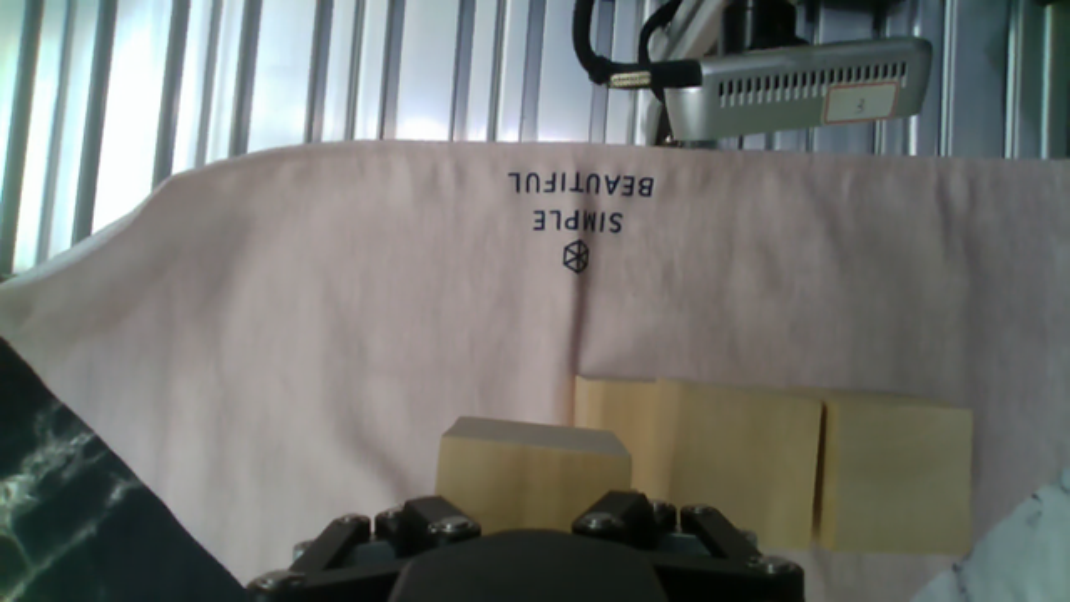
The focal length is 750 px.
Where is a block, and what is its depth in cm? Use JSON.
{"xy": [893, 507], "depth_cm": 30.7}
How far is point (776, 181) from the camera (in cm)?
43.1
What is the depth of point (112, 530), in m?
0.40
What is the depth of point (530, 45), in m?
0.43
